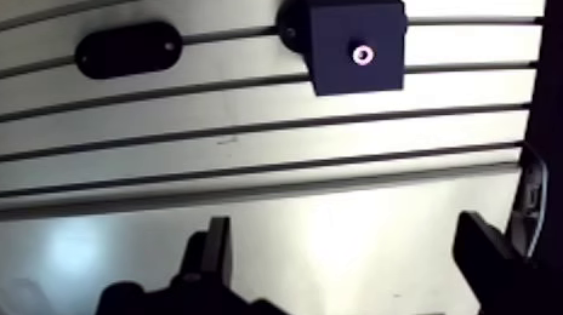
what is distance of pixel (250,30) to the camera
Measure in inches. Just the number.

16.5

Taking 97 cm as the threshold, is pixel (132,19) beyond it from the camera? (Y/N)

N

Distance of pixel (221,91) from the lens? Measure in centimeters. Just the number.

44.3

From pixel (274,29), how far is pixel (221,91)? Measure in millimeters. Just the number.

79

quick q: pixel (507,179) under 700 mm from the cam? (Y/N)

Y

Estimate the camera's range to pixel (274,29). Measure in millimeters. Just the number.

420

